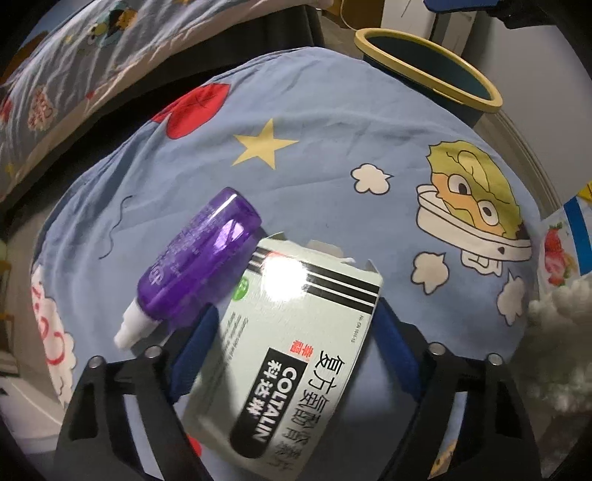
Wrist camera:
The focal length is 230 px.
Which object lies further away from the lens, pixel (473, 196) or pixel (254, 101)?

pixel (254, 101)

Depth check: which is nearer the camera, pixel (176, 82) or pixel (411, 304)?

pixel (411, 304)

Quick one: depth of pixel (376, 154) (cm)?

16.8

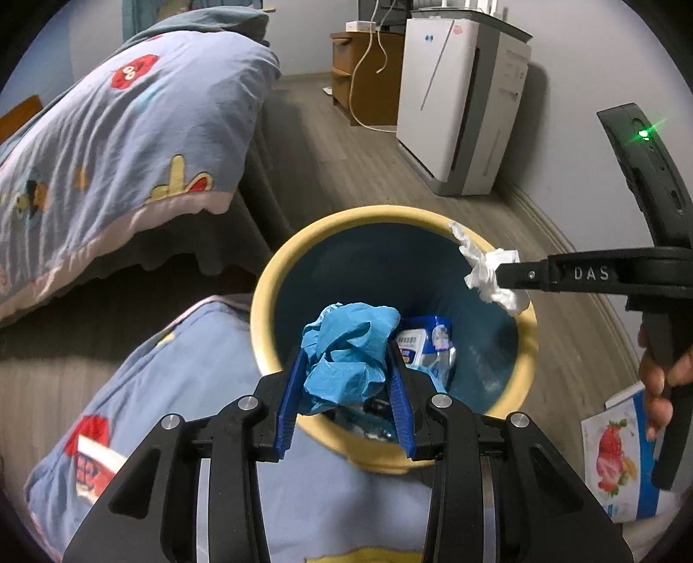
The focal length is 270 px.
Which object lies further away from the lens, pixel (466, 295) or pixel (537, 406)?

pixel (537, 406)

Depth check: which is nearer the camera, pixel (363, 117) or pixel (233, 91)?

pixel (233, 91)

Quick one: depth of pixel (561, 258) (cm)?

8.8

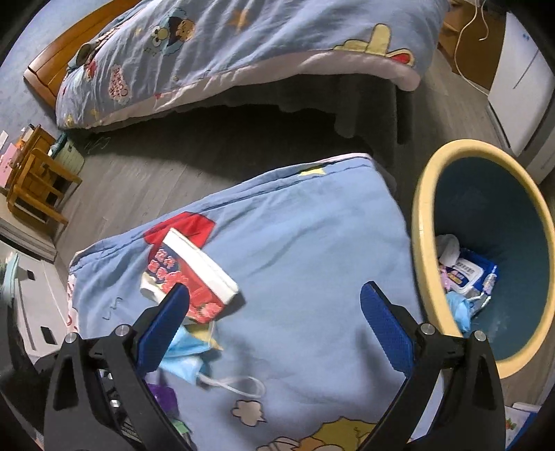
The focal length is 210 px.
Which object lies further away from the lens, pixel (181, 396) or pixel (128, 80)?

pixel (128, 80)

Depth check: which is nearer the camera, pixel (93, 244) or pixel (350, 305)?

pixel (350, 305)

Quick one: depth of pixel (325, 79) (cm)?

28.3

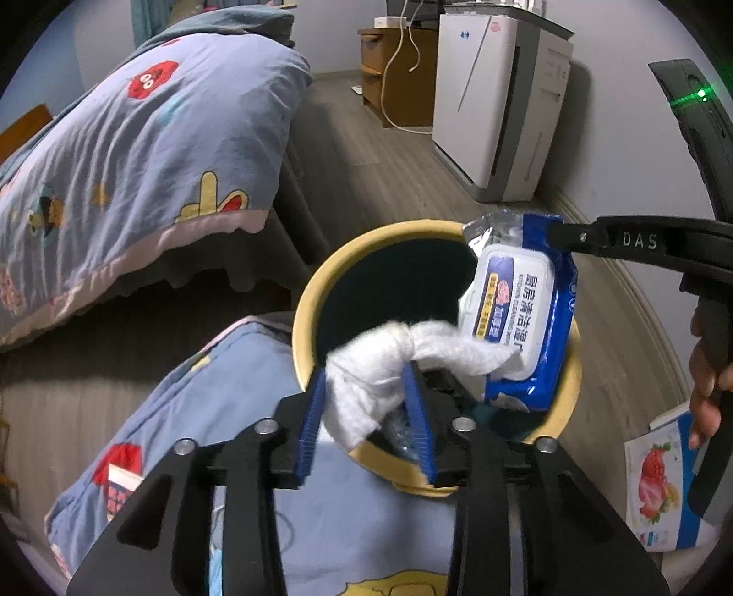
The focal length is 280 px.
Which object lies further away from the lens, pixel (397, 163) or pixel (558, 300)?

pixel (397, 163)

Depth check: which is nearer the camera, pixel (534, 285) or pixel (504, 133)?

pixel (534, 285)

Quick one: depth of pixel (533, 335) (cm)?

16.6

